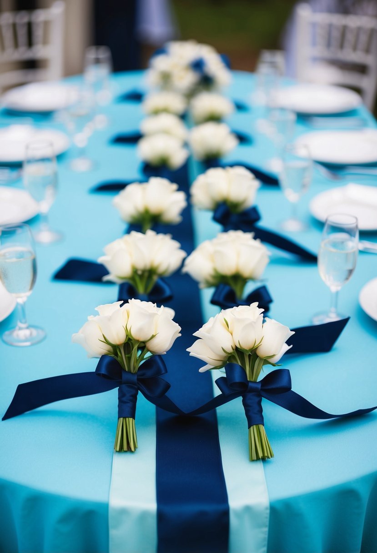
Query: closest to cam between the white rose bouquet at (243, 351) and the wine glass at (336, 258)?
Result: the white rose bouquet
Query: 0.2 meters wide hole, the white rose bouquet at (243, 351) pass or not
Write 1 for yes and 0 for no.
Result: 1
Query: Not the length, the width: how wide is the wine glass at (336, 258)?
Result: 0.06 meters
